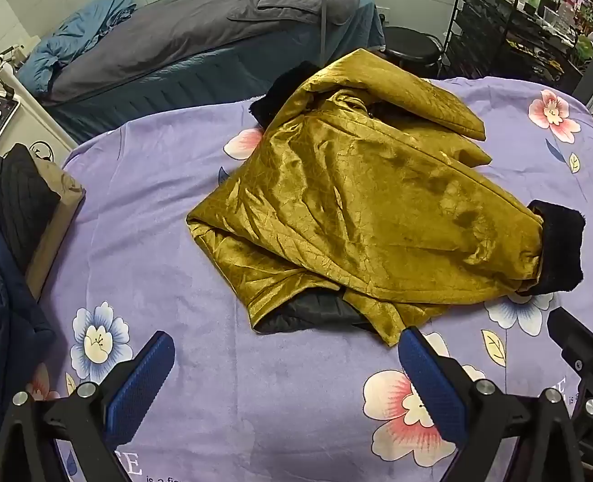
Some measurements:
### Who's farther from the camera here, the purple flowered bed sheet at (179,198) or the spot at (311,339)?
The purple flowered bed sheet at (179,198).

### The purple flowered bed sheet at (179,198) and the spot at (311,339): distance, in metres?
~0.262 m.

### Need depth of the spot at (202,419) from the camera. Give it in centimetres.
~24.6 cm.

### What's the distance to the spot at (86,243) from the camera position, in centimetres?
~35.3 cm.

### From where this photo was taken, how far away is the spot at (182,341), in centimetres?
~28.7 cm.

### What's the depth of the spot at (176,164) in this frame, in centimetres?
~40.1 cm.

